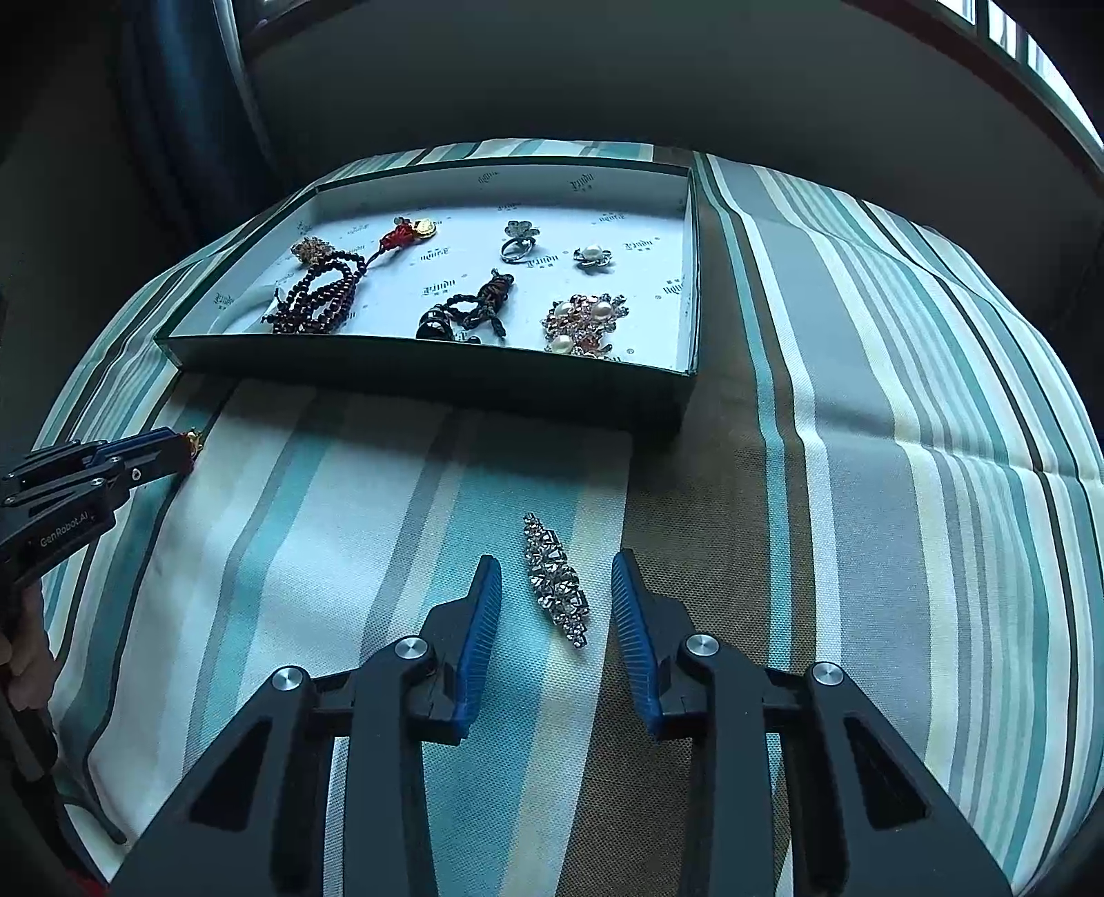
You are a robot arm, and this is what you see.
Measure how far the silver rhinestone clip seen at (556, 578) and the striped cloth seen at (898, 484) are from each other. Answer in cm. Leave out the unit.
14.3
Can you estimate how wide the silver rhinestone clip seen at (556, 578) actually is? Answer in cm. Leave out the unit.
1.4
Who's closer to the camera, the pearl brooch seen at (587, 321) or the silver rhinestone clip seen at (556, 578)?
silver rhinestone clip
